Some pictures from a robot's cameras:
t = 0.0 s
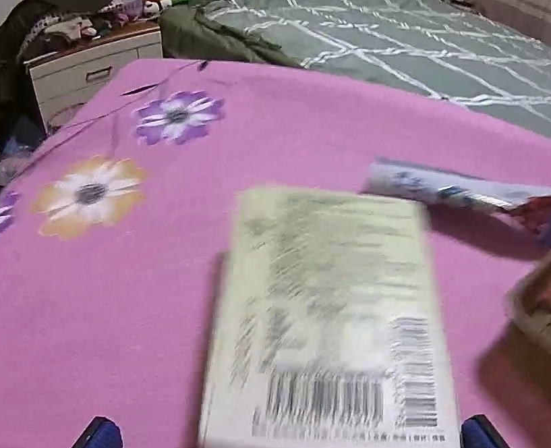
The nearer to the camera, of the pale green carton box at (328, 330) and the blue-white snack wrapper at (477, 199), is the pale green carton box.
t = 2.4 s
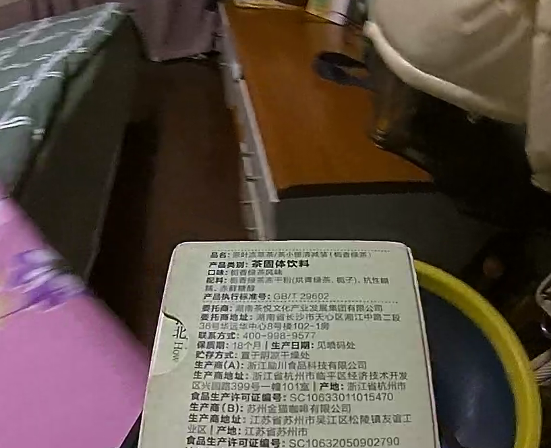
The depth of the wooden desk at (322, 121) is 78.0 centimeters.
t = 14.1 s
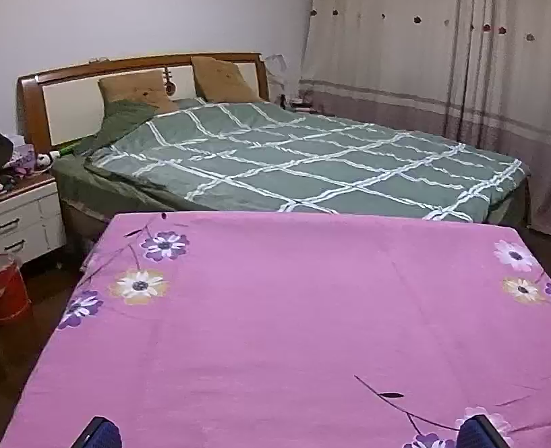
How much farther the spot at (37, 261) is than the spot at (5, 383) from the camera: 65.4 centimeters.
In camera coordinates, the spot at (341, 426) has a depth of 28.4 centimeters.
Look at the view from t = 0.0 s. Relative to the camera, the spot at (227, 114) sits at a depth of 28.2 centimeters.
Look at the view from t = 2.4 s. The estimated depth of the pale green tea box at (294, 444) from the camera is 7.8 centimeters.
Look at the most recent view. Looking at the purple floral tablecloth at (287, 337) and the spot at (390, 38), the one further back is the spot at (390, 38).
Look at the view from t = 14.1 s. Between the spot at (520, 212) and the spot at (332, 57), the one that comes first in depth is the spot at (520, 212).
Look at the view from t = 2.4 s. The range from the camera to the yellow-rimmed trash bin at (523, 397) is 24.0 centimeters.
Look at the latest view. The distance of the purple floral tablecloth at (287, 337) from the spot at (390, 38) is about 336.2 centimeters.
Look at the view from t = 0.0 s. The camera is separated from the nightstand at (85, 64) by 153.0 centimeters.
